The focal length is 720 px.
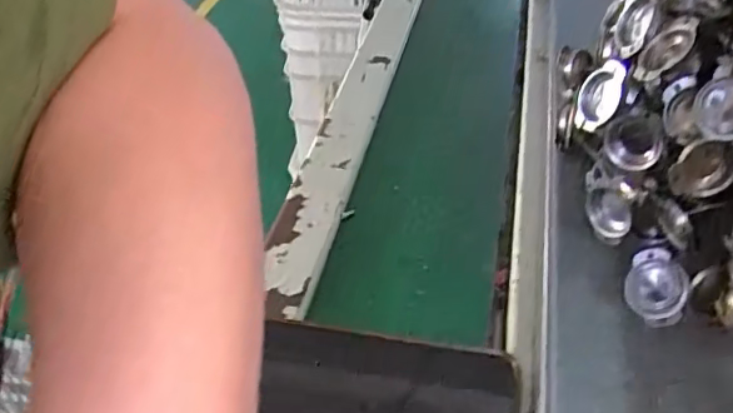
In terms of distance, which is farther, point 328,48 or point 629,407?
point 328,48

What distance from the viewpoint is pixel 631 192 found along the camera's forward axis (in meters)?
0.38

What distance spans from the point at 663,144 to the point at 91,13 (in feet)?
0.91

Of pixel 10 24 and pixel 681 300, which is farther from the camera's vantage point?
pixel 681 300

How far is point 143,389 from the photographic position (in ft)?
0.57

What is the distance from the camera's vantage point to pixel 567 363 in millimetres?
331

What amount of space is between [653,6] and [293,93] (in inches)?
32.20

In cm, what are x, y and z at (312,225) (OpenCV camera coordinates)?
(-3.4, 1.2, 44.9)

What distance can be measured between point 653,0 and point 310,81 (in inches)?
31.45

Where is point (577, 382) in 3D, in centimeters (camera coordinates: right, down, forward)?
(9.4, 7.9, 32.1)

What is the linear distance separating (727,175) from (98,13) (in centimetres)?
28.3

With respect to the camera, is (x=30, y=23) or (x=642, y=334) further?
(x=642, y=334)

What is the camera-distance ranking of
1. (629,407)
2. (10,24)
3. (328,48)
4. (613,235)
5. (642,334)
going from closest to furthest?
1. (10,24)
2. (629,407)
3. (642,334)
4. (613,235)
5. (328,48)

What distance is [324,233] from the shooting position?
0.45m

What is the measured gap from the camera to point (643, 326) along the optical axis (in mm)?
343

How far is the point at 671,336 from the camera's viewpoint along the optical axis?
13.31 inches

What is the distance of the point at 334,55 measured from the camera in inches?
42.87

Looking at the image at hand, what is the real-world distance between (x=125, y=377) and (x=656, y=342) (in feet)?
0.83

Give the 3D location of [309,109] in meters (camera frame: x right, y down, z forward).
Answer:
(-0.094, -0.161, 1.186)

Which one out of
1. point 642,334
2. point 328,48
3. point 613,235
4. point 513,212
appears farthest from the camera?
point 328,48

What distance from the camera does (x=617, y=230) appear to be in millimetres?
381

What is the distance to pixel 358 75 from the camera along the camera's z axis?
62.8 centimetres
